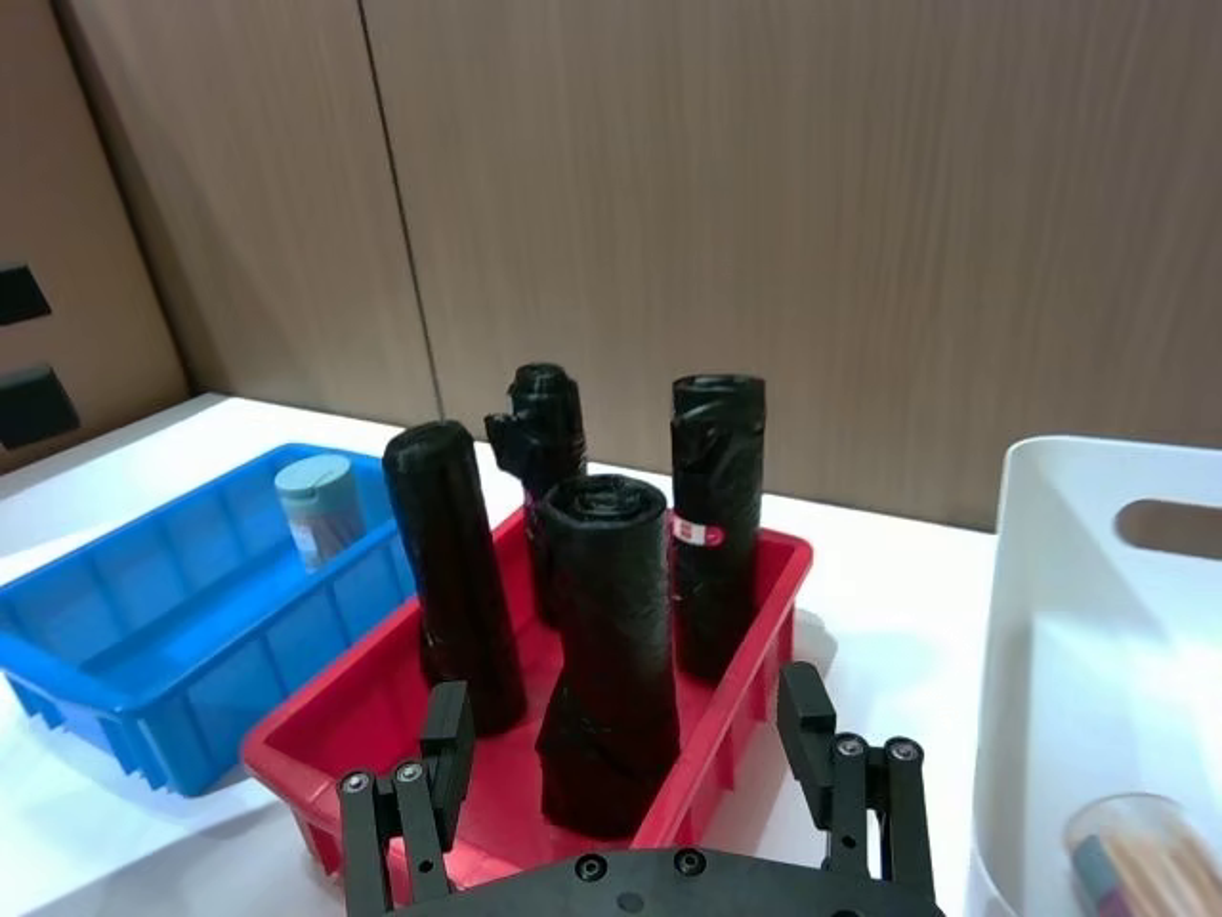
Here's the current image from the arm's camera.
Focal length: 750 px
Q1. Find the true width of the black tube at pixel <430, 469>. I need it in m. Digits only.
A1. 0.04

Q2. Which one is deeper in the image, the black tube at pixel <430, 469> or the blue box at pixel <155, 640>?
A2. blue box

